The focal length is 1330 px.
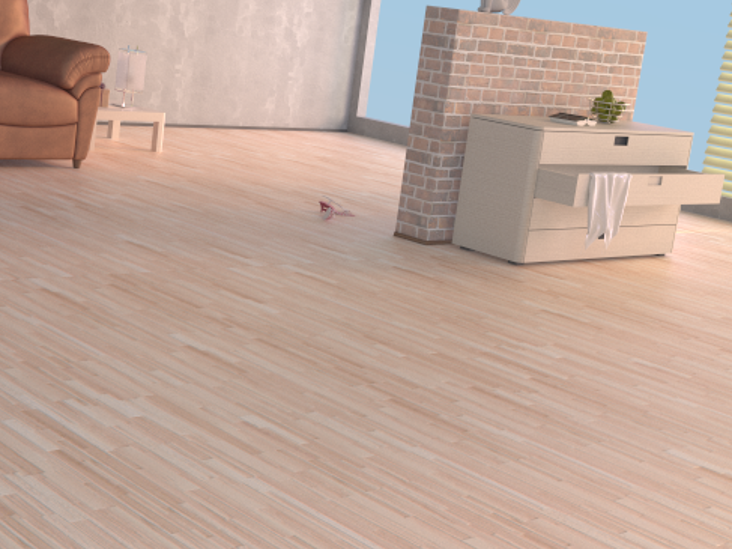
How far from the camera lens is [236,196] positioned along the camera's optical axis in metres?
6.73

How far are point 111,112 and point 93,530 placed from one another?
5.45 m

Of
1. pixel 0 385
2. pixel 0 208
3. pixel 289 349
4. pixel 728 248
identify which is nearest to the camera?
pixel 0 385

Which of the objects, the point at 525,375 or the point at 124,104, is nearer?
the point at 525,375

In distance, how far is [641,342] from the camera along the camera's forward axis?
474cm

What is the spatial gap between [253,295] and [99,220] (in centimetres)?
127

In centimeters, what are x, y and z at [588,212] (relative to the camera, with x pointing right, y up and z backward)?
(94, 26, -570)

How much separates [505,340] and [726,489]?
1.29 m

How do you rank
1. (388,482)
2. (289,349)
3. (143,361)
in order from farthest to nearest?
(289,349)
(143,361)
(388,482)

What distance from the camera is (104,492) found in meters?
2.73

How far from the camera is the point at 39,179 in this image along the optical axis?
645cm

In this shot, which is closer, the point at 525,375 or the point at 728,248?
the point at 525,375

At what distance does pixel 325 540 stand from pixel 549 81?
4.12m

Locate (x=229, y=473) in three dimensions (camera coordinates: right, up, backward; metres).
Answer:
(-0.30, -0.44, -2.94)

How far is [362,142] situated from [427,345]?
19.2ft

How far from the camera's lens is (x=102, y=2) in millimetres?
8785

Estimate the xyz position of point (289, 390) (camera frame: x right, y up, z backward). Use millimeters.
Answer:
(-209, -314, -3611)

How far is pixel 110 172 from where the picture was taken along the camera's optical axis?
6.98 m

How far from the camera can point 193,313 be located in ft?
14.0

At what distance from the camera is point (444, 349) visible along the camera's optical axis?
4267 mm

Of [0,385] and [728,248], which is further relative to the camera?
[728,248]

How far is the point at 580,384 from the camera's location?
13.4 feet

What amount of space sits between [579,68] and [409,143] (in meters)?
1.02
